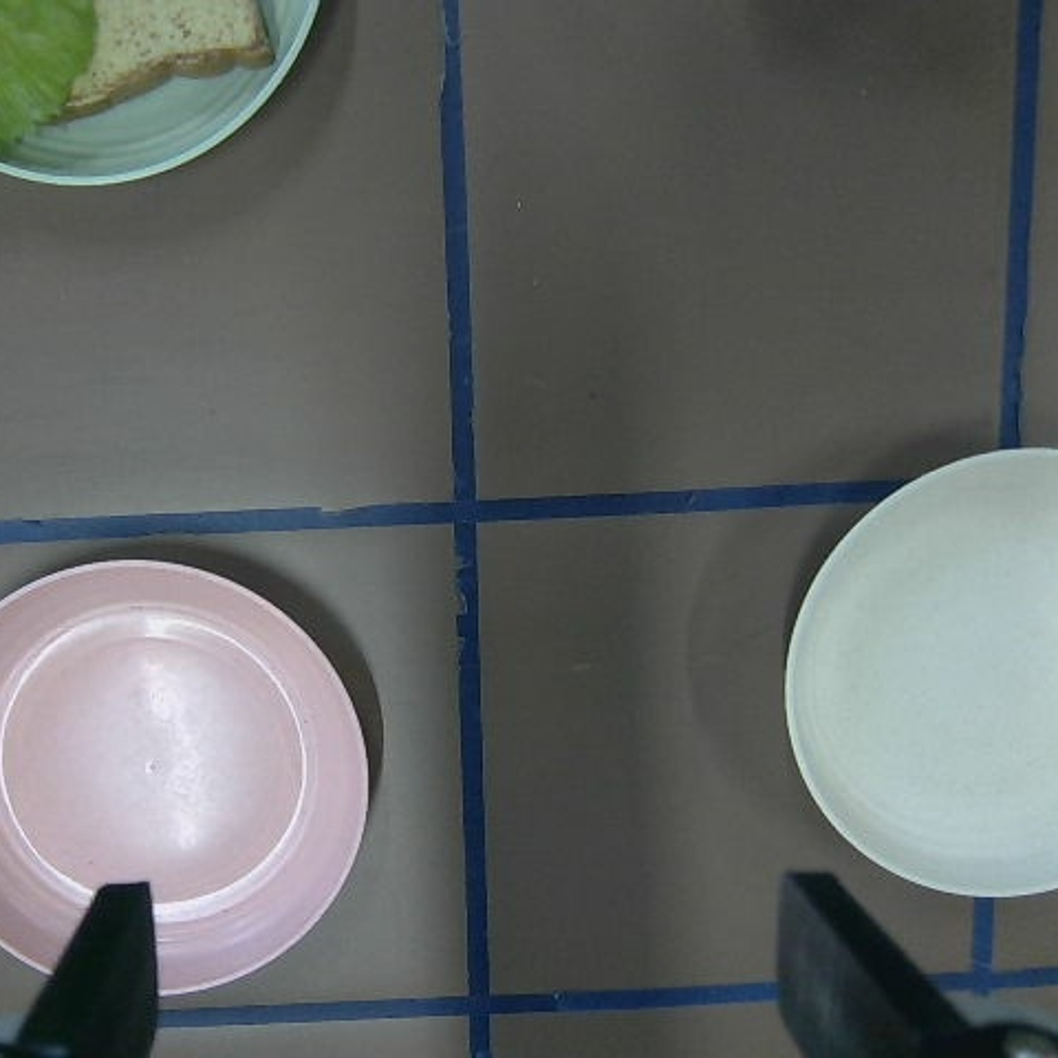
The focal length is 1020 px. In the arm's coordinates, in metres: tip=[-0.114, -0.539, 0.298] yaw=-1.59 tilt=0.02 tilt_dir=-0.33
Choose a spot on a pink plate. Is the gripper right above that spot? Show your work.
Pink plate: at (133, 721)
Going straight down, the gripper lands at: (409, 594)
Offset right in the image ≈ -0.129 m
Offset up in the image ≈ -0.056 m
Image right, in the arm's axes = (cos(yaw), sin(yaw)) = (cos(-1.59), sin(-1.59)) = (-0.019, -1.000)
Image up, in the arm's axes = (-sin(yaw), cos(yaw)) = (1.000, -0.019)
Move = offset right × image right + offset up × image up = -0.129 × (-0.019, -1.000) + (-0.056) × (1.000, -0.019) = (-0.054, 0.130) m
New position = tip + move = (-0.114, -0.539) + (-0.054, 0.130) = (-0.168, -0.409) m
Length of the move = √((-0.054)² + 0.130²) = 0.141 m
Lined up (within 0.02 m)? 0.141 ≥ 0.02, so no
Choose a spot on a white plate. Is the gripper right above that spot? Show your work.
White plate: at (935, 644)
Going straight down, the gripper lands at: (409, 594)
Offset right in the image ≈ 0.239 m
Offset up in the image ≈ -0.026 m
Image right, in the arm's axes = (cos(yaw), sin(yaw)) = (cos(-1.59), sin(-1.59)) = (-0.019, -1.000)
Image up, in the arm's axes = (-sin(yaw), cos(yaw)) = (1.000, -0.019)
Move = offset right × image right + offset up × image up = 0.239 × (-0.019, -1.000) + (-0.026) × (1.000, -0.019) = (-0.031, -0.239) m
New position = tip + move = (-0.114, -0.539) + (-0.031, -0.239) = (-0.145, -0.778) m
Length of the move = √((-0.031)² + (-0.239)²) = 0.241 m
Lined up (within 0.02 m)? 0.241 ≥ 0.02, so no
